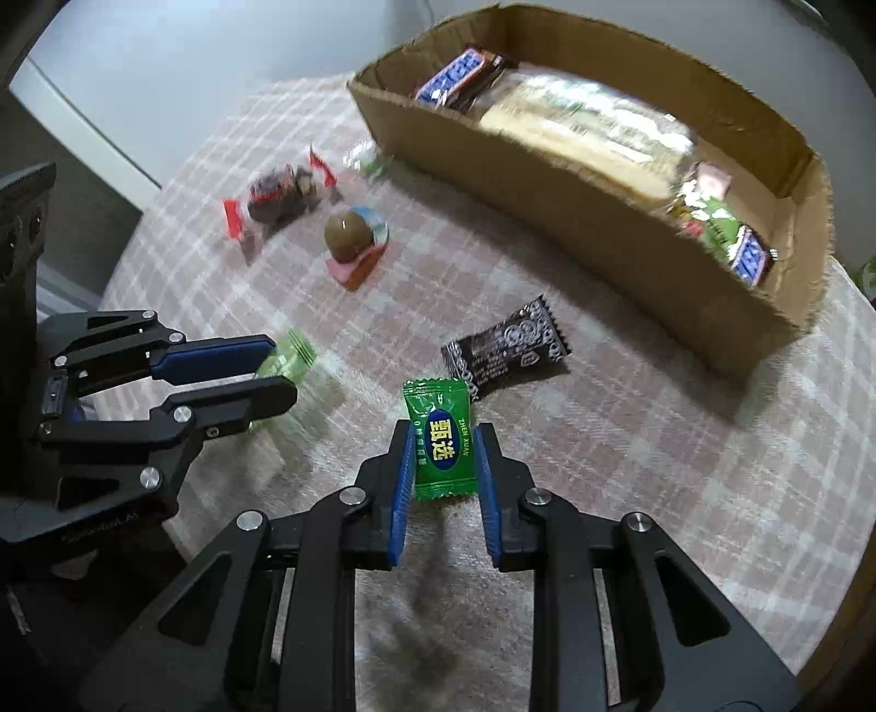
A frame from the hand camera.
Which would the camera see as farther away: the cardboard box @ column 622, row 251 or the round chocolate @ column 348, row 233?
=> the round chocolate
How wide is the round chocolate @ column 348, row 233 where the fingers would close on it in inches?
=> 1.0 inches
